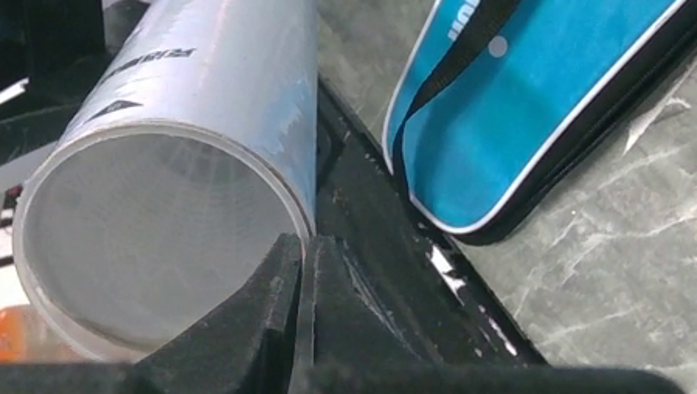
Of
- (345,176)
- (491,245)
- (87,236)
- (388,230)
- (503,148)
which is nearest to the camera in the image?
(87,236)

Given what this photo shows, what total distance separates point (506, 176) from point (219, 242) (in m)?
0.191

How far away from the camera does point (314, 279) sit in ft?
0.367

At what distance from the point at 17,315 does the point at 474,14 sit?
1.843 ft

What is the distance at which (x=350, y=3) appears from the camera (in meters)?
0.451

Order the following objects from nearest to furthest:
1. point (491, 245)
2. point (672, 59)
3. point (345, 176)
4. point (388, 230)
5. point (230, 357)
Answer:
1. point (230, 357)
2. point (672, 59)
3. point (491, 245)
4. point (388, 230)
5. point (345, 176)

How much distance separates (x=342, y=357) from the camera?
8.1 centimetres

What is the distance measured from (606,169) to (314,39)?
0.494 feet

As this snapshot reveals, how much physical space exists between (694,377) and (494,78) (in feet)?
0.522

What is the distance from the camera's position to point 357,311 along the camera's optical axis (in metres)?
0.097

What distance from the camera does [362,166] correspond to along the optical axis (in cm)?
44.0

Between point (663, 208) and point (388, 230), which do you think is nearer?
point (663, 208)

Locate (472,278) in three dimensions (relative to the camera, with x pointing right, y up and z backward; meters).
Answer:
(0.067, -0.044, -0.371)

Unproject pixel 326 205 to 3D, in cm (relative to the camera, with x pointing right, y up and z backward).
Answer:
(-1.6, -0.5, -46.9)

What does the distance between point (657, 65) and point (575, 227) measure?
83 mm

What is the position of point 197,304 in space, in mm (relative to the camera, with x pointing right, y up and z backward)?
(-37, -26, -167)

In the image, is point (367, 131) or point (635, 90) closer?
point (635, 90)

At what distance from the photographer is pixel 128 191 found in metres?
0.160

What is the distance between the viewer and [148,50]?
0.185 m

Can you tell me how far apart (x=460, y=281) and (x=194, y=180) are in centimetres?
23.5

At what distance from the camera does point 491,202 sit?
0.331 m

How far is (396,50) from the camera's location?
415 millimetres

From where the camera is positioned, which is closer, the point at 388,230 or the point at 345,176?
the point at 388,230
